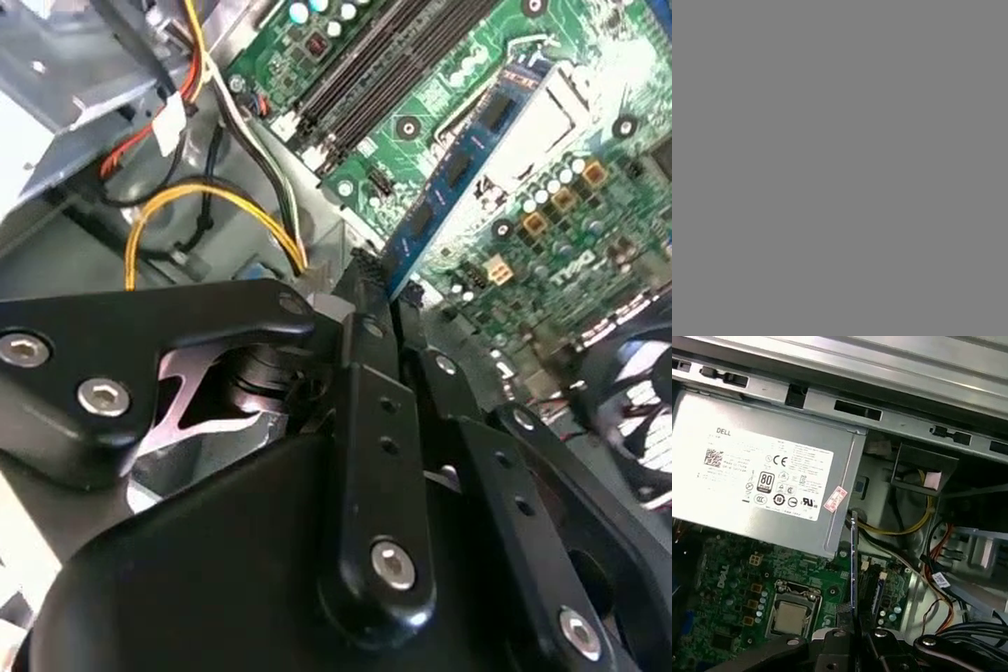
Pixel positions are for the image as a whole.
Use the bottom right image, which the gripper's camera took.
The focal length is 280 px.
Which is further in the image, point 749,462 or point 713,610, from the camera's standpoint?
point 713,610

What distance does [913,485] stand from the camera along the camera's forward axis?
16.9cm

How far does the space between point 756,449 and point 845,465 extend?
5.4cm

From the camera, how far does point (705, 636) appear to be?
11.73 inches

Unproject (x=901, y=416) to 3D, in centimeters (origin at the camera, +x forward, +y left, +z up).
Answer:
(15.9, -3.5, 5.0)

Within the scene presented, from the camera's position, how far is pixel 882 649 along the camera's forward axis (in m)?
0.101

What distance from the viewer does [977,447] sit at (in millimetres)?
160

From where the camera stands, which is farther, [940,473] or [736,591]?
[736,591]

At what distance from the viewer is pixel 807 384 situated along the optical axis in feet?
0.510

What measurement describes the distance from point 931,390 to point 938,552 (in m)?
0.169

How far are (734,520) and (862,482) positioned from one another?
0.180 m

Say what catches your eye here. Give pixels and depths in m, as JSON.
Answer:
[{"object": "power supply", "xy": [755, 469], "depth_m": 0.165}, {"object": "processor socket", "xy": [789, 616], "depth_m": 0.296}]

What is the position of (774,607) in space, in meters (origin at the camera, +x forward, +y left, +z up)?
(0.296, 0.070, -0.112)

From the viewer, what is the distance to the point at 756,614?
293mm

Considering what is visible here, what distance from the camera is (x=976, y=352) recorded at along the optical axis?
151mm

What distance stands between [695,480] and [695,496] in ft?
0.033

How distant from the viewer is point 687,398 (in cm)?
16.6

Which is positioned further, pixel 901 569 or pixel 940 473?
pixel 901 569
